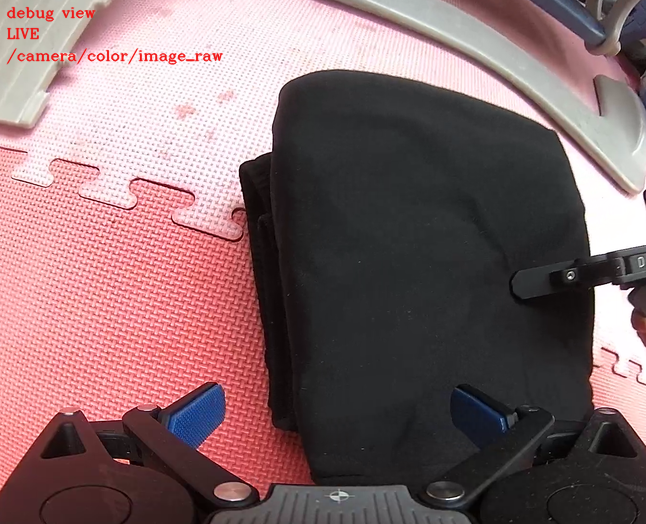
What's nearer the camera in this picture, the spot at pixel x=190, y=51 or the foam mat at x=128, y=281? The foam mat at x=128, y=281.
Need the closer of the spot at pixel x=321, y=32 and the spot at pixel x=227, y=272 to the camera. The closer one is the spot at pixel x=227, y=272.
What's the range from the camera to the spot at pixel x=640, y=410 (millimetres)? Roughly 357 mm from the viewpoint.
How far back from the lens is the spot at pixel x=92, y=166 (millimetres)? Roughly 274 mm.
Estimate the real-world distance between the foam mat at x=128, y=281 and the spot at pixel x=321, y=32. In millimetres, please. It comes to 351 mm.
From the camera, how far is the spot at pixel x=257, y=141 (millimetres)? It's about 317 mm away.
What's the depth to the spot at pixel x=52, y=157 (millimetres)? Approximately 267 mm.
